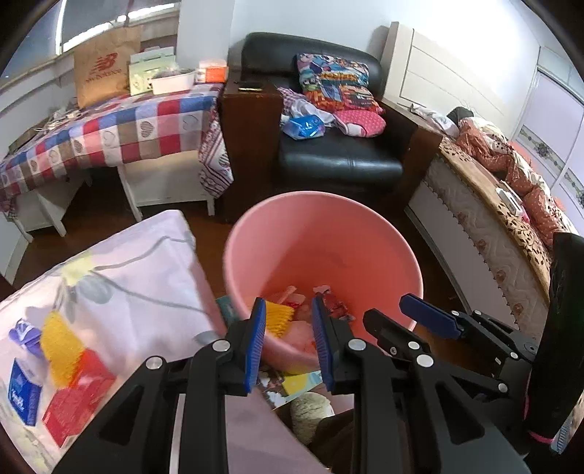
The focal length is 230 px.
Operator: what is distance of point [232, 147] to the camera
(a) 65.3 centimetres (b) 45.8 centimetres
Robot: a
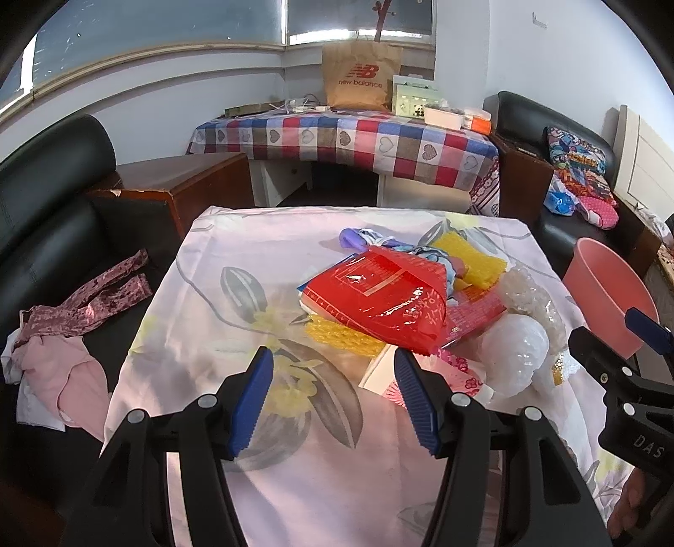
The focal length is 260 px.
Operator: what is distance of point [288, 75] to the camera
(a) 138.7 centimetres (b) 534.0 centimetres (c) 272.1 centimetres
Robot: a
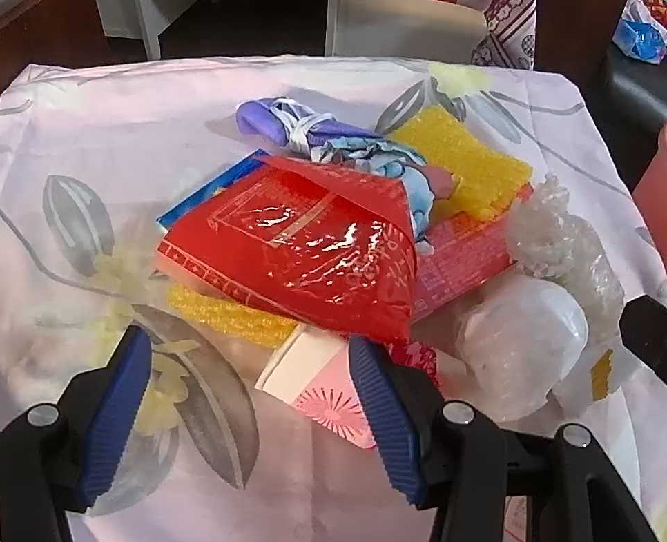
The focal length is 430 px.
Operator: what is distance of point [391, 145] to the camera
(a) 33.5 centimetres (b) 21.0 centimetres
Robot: b
